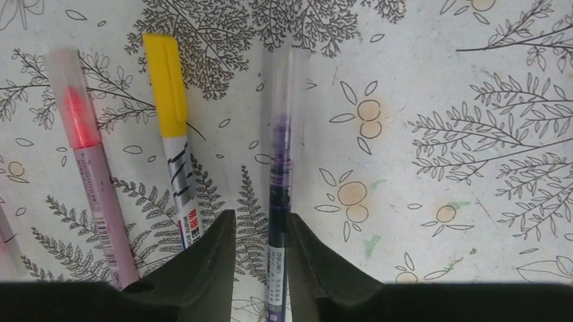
the yellow-capped pen at (158, 43) left-right relation to gripper = left
the pink pen at (63, 66) sideways distance from gripper = left 82 mm
end effector to the pink pen at (63, 66) axial = 44 mm
forward reach from the gripper tips to the yellow-capped pen at (158, 43) = 43 mm
